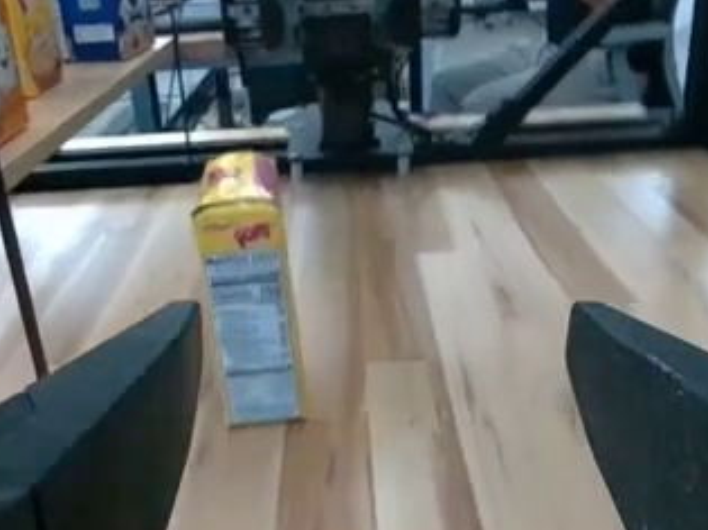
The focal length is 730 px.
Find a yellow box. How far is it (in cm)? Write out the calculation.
Pixel: (246, 286)
Opposite edges: (227, 153), (268, 422)
Size in the image = √((268 − 227)² + (422 − 153)²) = 272 px
Real size ≈ 14.1 cm
Depth = focal length × real size ÷ size in the image = 730 × 14.1 ÷ 272 = 37.8 cm
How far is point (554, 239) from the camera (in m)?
0.571
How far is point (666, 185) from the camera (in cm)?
66.3
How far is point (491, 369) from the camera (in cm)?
41.5
